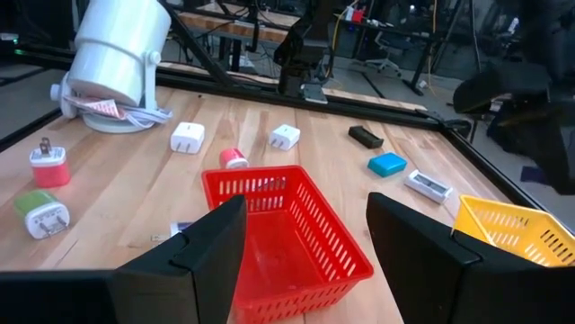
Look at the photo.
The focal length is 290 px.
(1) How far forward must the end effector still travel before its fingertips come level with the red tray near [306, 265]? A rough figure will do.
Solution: 5 in
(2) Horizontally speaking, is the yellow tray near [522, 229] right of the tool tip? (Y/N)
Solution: Y
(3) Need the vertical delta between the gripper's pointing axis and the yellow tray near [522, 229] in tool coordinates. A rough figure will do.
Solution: 6 in down
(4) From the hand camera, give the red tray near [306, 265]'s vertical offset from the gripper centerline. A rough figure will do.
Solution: 6 in down
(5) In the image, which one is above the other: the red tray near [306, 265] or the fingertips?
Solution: the fingertips
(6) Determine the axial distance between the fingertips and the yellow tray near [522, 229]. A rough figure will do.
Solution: 8 in
